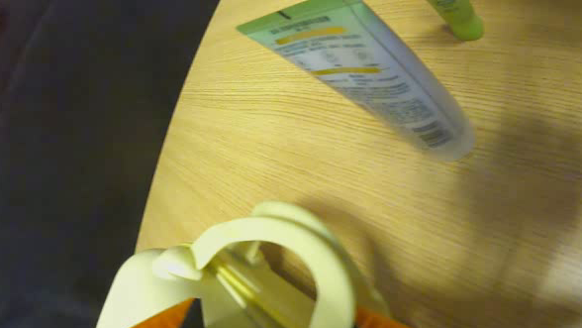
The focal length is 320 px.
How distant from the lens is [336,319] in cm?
10.6

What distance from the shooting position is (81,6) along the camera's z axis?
0.368 meters

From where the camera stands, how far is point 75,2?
1.170ft

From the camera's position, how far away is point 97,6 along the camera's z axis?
1.269 ft

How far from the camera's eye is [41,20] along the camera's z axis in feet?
1.095

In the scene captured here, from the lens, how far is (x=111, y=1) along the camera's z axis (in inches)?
15.65

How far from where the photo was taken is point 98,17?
400mm

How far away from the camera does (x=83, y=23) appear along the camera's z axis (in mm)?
388
